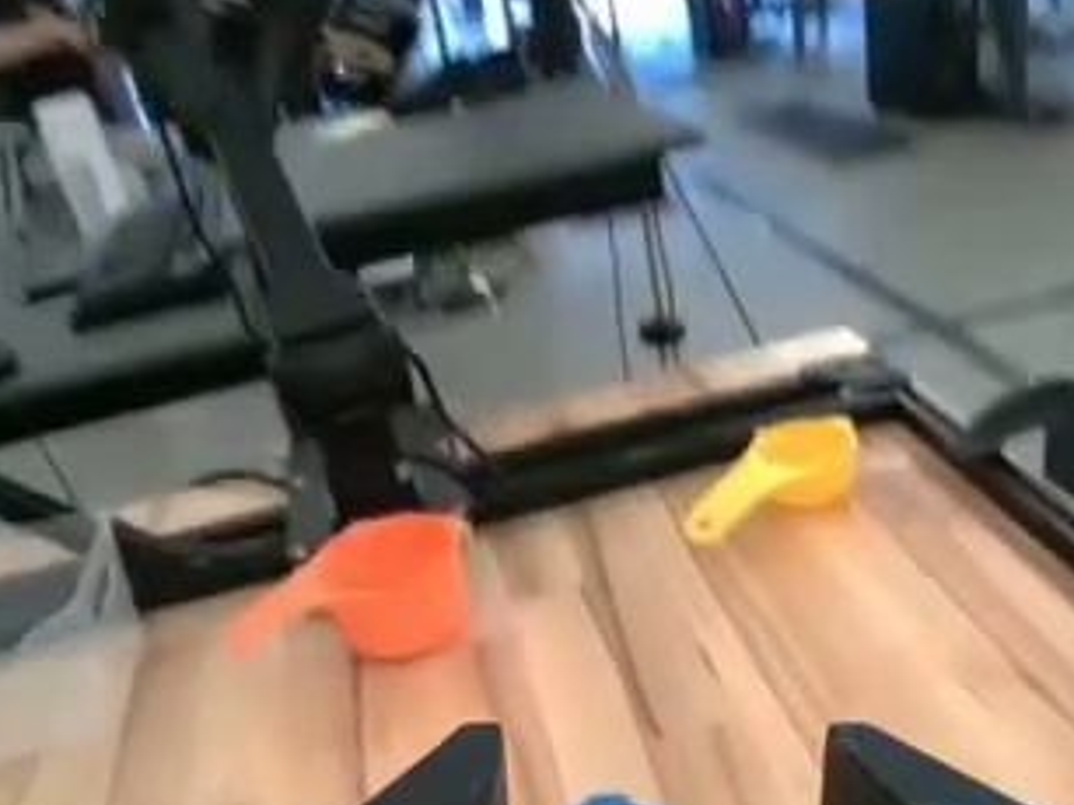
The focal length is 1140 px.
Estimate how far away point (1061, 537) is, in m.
0.625
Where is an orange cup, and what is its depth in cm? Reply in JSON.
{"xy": [383, 579], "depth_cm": 68.0}
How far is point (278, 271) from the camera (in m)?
0.679
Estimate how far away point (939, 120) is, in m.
5.242
